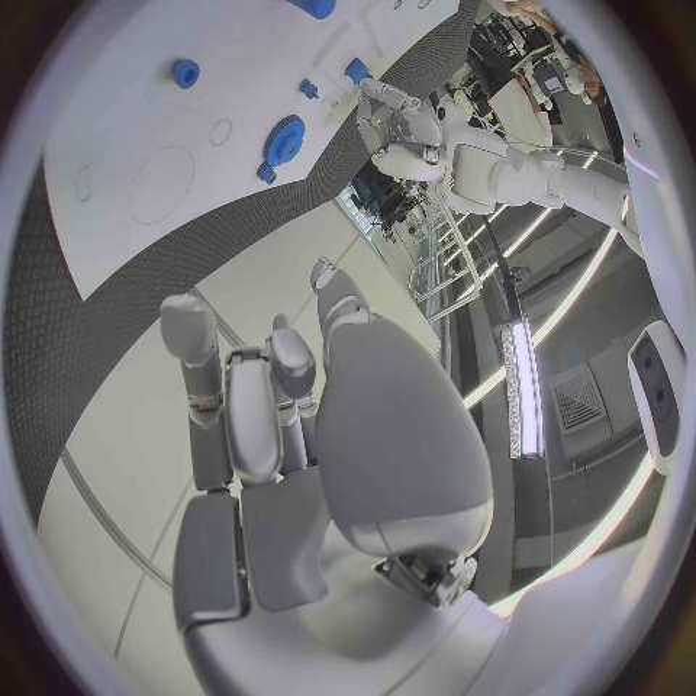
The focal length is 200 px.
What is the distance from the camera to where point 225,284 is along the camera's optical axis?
3.154 feet

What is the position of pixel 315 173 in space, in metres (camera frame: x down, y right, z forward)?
(-0.317, -0.059, 0.376)

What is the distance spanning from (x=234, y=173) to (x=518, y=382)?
81.3 cm

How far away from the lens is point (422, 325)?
1.494 m

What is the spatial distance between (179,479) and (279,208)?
1.246 m

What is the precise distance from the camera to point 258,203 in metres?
0.289

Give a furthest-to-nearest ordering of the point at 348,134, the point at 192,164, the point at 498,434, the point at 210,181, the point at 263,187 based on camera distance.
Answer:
the point at 498,434, the point at 348,134, the point at 263,187, the point at 210,181, the point at 192,164

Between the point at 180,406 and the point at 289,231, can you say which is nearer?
the point at 180,406

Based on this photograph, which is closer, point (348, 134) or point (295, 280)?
point (348, 134)

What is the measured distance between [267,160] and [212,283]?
94.3cm

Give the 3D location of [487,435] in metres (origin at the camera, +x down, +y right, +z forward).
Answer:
(0.837, 1.755, 1.890)

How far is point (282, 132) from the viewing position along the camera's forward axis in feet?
0.547

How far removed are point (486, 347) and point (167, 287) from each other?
3232 millimetres

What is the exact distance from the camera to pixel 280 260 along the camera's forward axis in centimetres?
117.6

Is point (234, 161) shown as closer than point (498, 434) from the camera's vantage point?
Yes

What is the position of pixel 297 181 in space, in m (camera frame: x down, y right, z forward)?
(-0.275, -0.089, 0.346)

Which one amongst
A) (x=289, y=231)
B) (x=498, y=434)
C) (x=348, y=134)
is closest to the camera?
(x=348, y=134)

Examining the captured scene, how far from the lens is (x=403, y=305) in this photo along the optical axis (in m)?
1.483

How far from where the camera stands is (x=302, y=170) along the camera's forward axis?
12.25 inches

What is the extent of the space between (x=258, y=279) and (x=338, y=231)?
684 mm

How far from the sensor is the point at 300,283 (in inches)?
50.16

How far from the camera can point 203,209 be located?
17.6 centimetres

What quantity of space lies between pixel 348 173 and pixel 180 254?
59.1 cm
